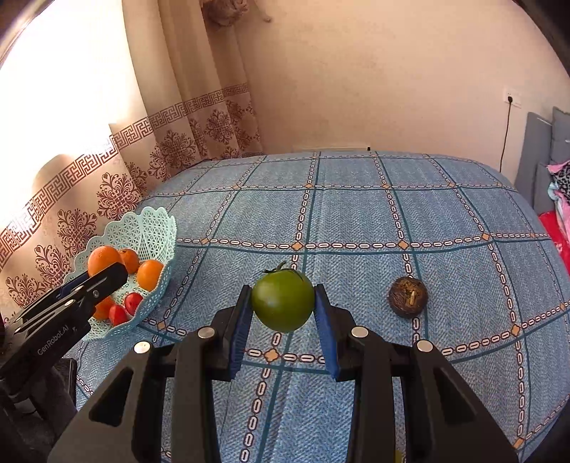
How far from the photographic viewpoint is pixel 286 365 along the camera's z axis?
16.2 centimetres

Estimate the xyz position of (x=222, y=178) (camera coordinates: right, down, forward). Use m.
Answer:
(-0.122, -0.112, 0.418)

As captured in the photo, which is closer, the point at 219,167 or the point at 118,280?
the point at 118,280

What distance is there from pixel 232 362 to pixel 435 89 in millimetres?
1255

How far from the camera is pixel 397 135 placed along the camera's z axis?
94.0cm

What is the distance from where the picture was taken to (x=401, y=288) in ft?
0.57

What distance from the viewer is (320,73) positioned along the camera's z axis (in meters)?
0.83

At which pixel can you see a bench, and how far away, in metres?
(392, 221), 0.259 metres

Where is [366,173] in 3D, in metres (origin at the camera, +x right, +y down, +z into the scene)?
(0.147, -0.109, 0.362)

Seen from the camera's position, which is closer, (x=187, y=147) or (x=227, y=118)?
(x=187, y=147)

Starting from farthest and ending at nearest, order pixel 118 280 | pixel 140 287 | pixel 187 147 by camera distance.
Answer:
1. pixel 187 147
2. pixel 140 287
3. pixel 118 280

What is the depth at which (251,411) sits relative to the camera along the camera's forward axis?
13.3 cm

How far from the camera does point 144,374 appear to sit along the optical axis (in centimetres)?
5.1

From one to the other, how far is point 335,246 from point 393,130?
3.307ft

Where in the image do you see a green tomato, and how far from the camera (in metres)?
(283, 301), 0.105 metres

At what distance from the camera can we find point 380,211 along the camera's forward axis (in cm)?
27.8

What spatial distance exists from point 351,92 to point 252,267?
1.02 metres

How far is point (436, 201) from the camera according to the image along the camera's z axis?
27.1cm

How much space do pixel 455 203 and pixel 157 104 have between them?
2.429ft
